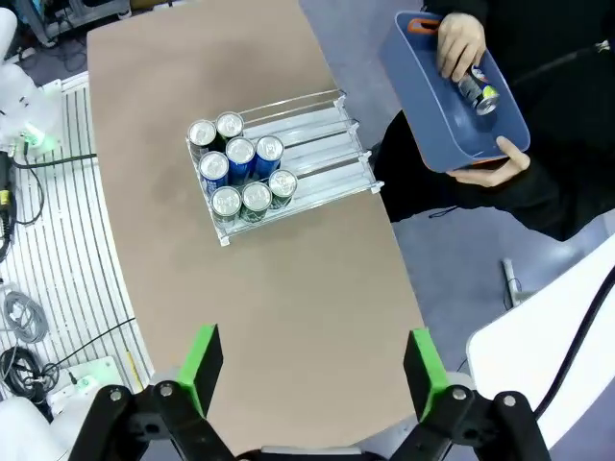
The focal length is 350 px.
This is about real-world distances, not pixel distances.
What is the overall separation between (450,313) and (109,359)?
1.71 metres

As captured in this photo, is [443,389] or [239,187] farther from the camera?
[239,187]

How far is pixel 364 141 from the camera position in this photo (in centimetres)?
181.3

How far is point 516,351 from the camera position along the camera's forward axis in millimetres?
832

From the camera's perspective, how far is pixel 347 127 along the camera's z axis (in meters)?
0.79

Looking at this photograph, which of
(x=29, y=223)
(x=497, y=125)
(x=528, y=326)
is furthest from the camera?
(x=528, y=326)

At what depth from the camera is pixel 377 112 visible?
1862mm

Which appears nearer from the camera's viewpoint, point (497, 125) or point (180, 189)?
point (497, 125)

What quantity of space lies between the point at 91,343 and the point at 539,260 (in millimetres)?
2519

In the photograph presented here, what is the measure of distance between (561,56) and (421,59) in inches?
10.89

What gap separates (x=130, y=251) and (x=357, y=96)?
1614 mm

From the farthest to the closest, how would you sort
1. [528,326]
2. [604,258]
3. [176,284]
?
[604,258], [528,326], [176,284]

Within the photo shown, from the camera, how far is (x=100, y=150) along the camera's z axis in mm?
660

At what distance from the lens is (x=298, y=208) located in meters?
0.74

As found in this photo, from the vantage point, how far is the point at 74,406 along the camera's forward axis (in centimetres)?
54.2

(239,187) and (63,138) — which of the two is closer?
(239,187)

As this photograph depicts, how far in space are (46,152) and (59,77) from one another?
117.4cm

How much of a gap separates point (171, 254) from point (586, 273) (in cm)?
132.7

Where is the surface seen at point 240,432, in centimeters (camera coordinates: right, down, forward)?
(-14.0, 41.0, 64.5)

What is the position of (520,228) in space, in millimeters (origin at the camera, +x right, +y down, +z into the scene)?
(1433, -78, 2011)

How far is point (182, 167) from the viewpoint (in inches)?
27.48

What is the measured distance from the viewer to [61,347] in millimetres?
691

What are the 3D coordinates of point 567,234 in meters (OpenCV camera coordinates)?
(0.527, -0.010, 0.557)
